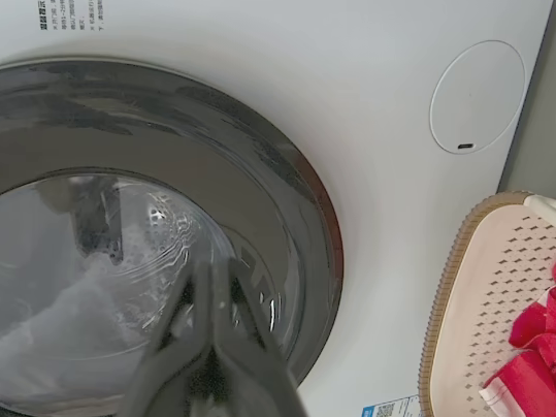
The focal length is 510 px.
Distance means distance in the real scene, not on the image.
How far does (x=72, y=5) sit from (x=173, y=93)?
8.9 centimetres

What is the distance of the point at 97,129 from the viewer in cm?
35.3

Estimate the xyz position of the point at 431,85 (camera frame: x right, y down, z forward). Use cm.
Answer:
(12.5, -10.2, 45.8)

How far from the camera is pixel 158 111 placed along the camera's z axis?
366 mm

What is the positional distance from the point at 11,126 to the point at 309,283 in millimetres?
287

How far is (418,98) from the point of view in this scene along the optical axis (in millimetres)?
461

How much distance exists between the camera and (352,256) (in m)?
0.52

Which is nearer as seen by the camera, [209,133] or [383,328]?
[209,133]

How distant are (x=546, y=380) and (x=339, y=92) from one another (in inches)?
11.91

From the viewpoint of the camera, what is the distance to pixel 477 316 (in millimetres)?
485

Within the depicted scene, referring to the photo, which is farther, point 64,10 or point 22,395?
point 22,395

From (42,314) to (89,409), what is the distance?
0.13m

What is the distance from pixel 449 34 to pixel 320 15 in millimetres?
114

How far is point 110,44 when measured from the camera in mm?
363

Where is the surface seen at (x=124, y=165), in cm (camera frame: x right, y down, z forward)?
(-11.6, -3.1, 37.8)

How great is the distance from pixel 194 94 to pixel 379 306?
31.2 cm

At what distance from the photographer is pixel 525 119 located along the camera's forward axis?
0.52 meters

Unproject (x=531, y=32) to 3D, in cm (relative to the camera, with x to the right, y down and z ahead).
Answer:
(21.0, -14.7, 47.2)

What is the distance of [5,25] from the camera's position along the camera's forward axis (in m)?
0.33

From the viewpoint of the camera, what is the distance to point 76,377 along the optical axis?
49.7cm

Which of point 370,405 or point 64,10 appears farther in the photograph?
point 370,405
